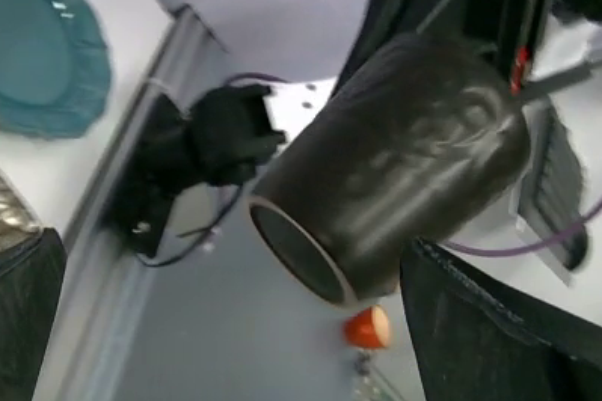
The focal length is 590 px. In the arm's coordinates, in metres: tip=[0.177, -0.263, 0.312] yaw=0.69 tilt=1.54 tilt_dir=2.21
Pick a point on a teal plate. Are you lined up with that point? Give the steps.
Teal plate: pixel (2, 21)
Spot straight below the gripper: left of the image
Error right in the image: about 0.035 m
Error up in the image: about 0.332 m
Image right, in the arm's axes = (cos(yaw), sin(yaw)) = (cos(0.69), sin(0.69)) = (0.771, 0.637)
Image up, in the arm's axes = (-sin(yaw), cos(yaw)) = (-0.637, 0.771)
Move = error right * image right + error up * image up = 0.035 * (0.771, 0.637) + 0.332 * (-0.637, 0.771) = (-0.184, 0.278) m
New position = tip + move = (0.177, -0.263) + (-0.184, 0.278) = (-0.007, 0.015) m
Distance to move = sqrt((-0.184)^2 + 0.278^2) = 0.333 m
Lined up (within 0.02 m)? 0.333 >= 0.02, so no
